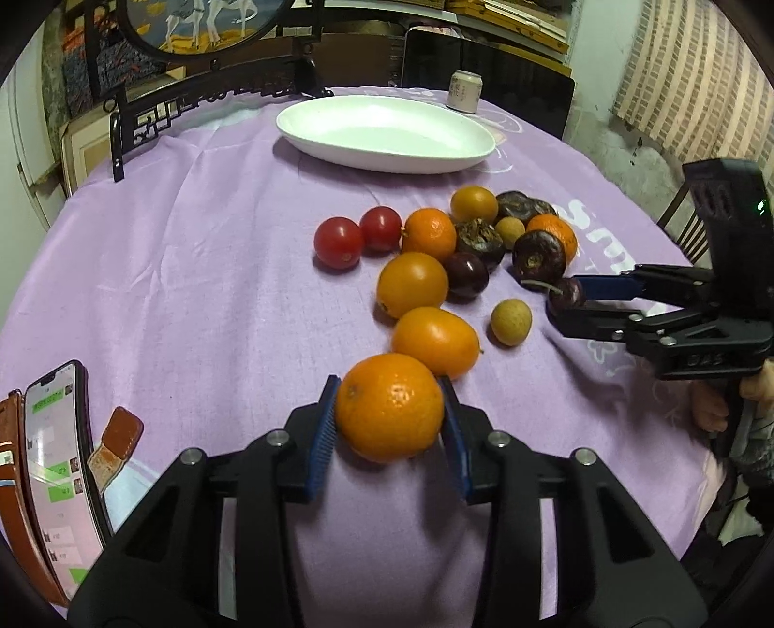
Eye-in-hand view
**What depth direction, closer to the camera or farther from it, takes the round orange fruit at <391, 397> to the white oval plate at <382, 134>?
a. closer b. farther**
b. farther

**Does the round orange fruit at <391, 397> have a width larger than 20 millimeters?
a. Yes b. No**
a. Yes

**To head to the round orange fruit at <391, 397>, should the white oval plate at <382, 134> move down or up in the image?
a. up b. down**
b. down

